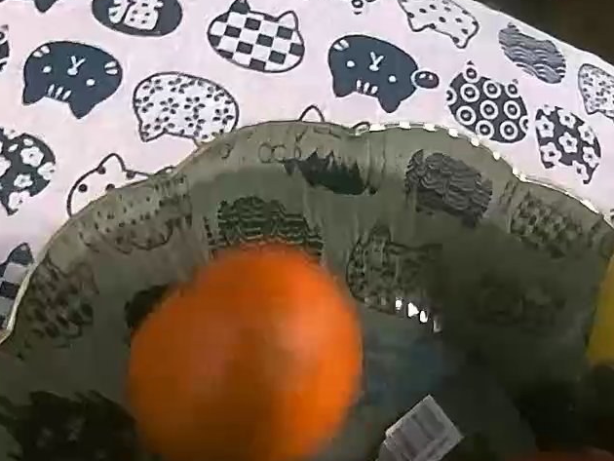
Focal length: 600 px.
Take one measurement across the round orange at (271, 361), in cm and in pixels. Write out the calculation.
Real size ≈ 5.9 cm
Edges: (128, 366), (363, 358)
Apparent size = √((363 - 128)² + (366 - 358)²) = 235 px
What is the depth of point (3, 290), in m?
0.191
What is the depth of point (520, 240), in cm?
19.7
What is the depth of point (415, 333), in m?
0.210
